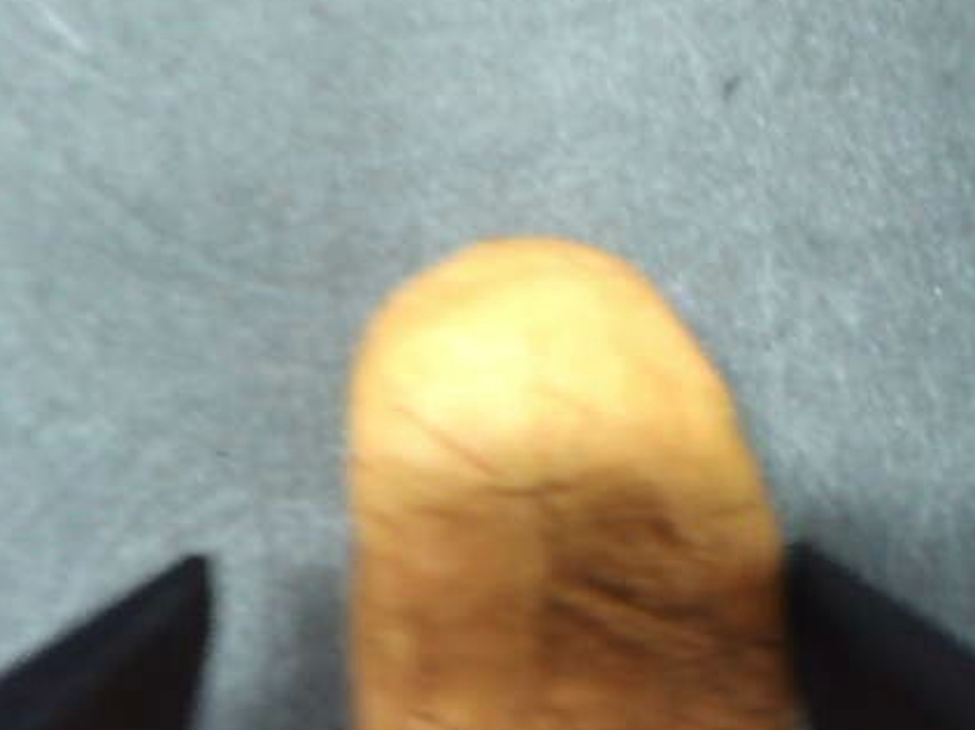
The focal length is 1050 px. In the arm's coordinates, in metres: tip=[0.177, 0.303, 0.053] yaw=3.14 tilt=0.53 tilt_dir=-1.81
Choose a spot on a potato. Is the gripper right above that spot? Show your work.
Potato: at (557, 570)
Going straight down, the gripper lands at: (504, 585)
Error right in the picture ~ 0.004 m
Error up in the picture ~ 0.003 m
Picture right, in the arm's axes = (cos(yaw), sin(yaw)) = (cos(3.14), sin(3.14)) = (-1.000, 0.002)
Picture up, in the arm's axes = (-sin(yaw), cos(yaw)) = (-0.002, -1.000)
Move = error right * picture right + error up * picture up = 0.004 * (-1.000, 0.002) + 0.003 * (-0.002, -1.000) = (-0.004, -0.003) m
Goal = tip + move = (0.177, 0.303) + (-0.004, -0.003) = (0.173, 0.300) m
Distance to move = sqrt((-0.004)**2 + (-0.003)**2) = 0.005 m
Lined up (within 0.02 m)? 0.005 < 0.02, so yes
